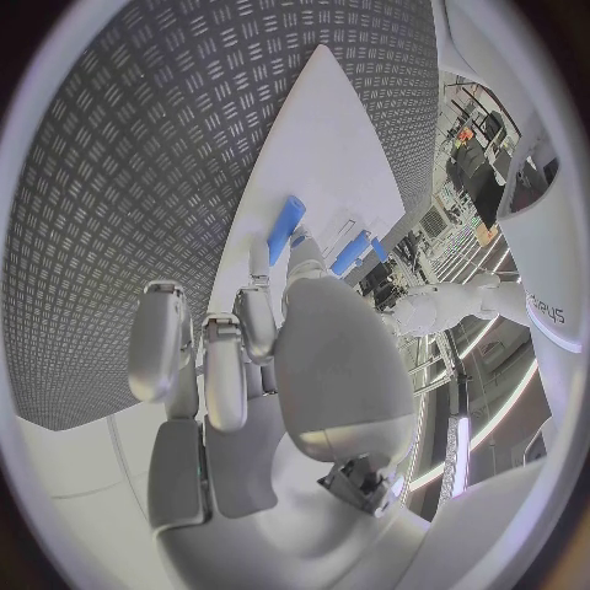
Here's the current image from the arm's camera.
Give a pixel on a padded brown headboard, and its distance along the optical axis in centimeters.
There isn't a padded brown headboard in this view.
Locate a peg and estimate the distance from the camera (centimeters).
284,228, 11.4 centimeters
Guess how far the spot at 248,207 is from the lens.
The camera is 10.0 centimeters from the spot at 248,207.
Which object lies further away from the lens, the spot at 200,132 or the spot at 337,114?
The spot at 337,114 is the farther one.
